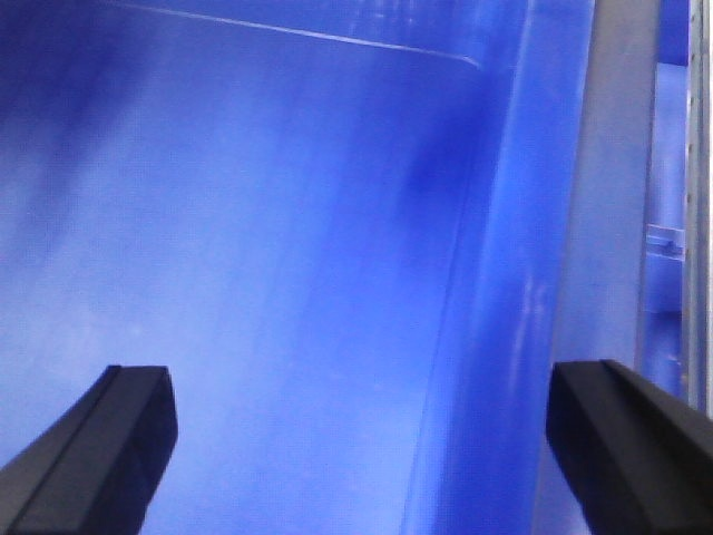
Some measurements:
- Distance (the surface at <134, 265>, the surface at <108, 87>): 115 millimetres
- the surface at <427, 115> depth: 297 millimetres
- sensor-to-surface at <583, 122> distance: 214 millimetres
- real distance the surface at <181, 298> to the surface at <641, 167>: 207 millimetres
